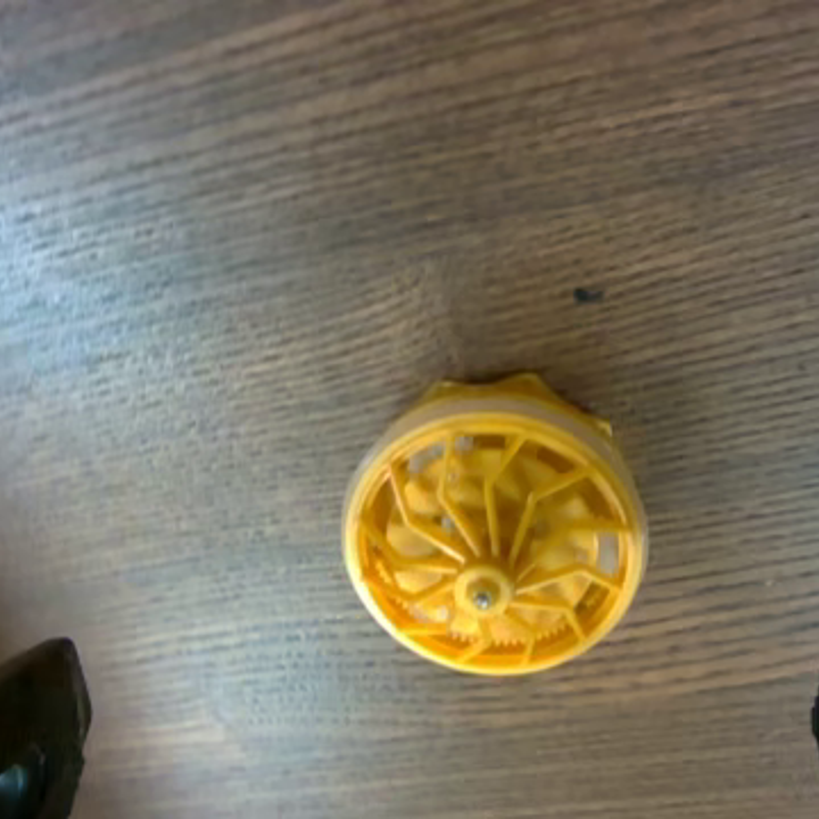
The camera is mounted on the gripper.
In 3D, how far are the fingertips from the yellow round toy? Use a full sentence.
Measured from the fingertips, the yellow round toy is 2.8 centimeters away.
